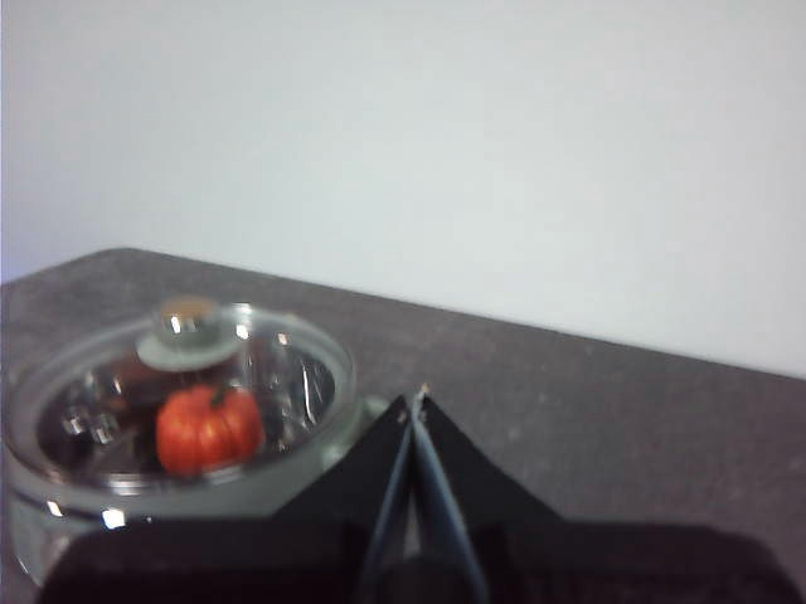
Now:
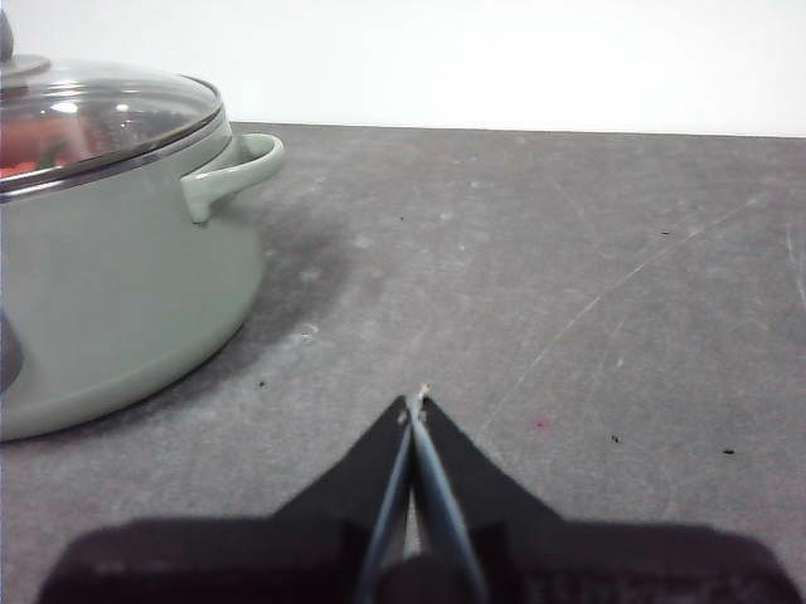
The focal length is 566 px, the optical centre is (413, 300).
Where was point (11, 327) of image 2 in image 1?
hidden
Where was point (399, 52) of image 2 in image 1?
[490, 257]
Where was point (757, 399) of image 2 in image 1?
out of view
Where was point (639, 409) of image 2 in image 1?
out of view
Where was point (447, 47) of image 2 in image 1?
[531, 260]
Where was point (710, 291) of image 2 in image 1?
hidden
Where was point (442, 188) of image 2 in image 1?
[513, 399]
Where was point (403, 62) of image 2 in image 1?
[492, 265]
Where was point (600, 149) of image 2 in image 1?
[660, 373]
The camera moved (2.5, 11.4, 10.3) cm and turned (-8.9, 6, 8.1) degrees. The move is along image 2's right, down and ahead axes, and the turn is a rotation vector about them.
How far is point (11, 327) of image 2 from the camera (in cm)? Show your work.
Match in image 1: hidden, so can't triangulate
Depth by eye ≈ 24.3 cm
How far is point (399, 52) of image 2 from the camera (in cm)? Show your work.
Match in image 1: (490, 257)
Lens distortion: small
Without the rotation = (490, 257) rotated by (8.9, -6, -8.1) degrees = (418, 161)
Disparity in y = 161 − 52 = 109 px
Pixels from centre = 161 − 300 = -139 px
Depth = (focal length × move down − pixels from centre × move ahead) / disparity = (566 × 11.4 − (-139) × 10.3) / 109 = (6452.4 − (-1431.7)) / 109 = 7884.1 / 109 = 72.3 cm
